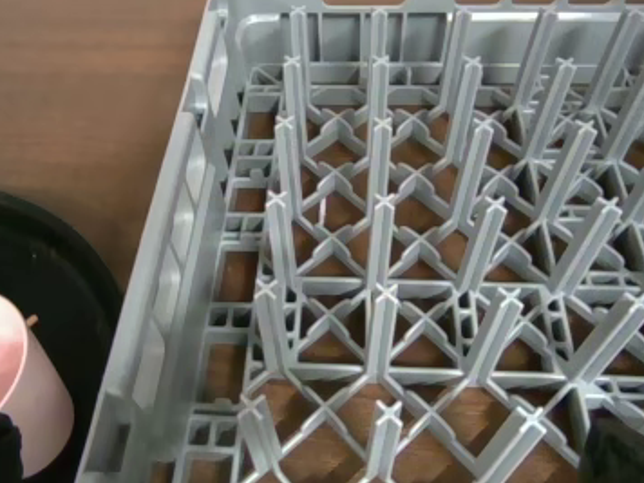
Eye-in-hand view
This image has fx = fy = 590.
**Question:** Camera distance of pixel (326, 460)? (in centimetres) Use a full sentence.
**Answer:** Along the camera's viewing axis, pixel (326, 460) is 30.5 centimeters out.

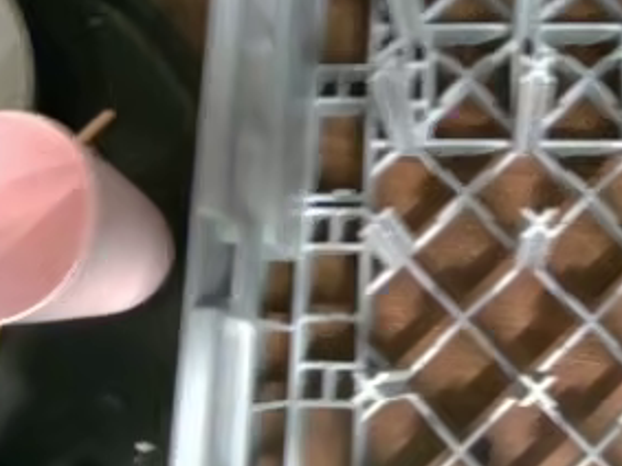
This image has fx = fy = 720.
**Question:** Camera distance of pixel (84, 445)? (in centimetres) Use a full sentence.
**Answer:** Along the camera's viewing axis, pixel (84, 445) is 34.5 centimeters out.

